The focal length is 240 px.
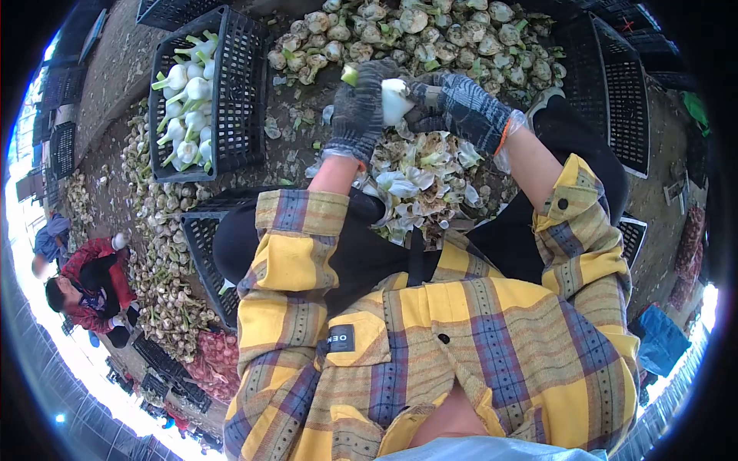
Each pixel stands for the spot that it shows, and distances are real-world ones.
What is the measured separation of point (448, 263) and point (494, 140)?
0.637 feet

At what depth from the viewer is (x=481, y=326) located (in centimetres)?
19.8

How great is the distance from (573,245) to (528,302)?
0.089m

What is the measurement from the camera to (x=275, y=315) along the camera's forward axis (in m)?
0.221

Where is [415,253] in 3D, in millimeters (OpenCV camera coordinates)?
(83, 42, 380)

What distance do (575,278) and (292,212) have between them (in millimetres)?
317

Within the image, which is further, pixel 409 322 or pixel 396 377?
pixel 409 322

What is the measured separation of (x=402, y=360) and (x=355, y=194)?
36.9 centimetres

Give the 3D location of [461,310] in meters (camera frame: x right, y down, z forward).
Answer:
(0.102, 0.087, 0.225)

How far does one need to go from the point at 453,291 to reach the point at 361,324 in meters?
0.113

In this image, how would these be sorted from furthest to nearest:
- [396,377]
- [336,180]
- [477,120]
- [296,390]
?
1. [336,180]
2. [477,120]
3. [396,377]
4. [296,390]

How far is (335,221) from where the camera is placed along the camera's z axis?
0.879 ft

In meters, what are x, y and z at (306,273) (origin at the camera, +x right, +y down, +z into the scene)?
(-0.061, 0.048, 0.240)

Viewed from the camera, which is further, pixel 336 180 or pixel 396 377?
pixel 336 180

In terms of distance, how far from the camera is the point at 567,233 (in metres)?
0.190

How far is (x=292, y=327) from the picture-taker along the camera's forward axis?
0.213m

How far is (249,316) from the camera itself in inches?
8.72

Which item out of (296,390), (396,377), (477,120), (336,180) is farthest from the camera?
(336,180)

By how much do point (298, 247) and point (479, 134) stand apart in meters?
0.227

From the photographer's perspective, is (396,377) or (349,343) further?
(349,343)

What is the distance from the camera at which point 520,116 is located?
0.187 metres

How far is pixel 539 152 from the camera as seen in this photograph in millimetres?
186

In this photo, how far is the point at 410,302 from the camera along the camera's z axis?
0.252 m
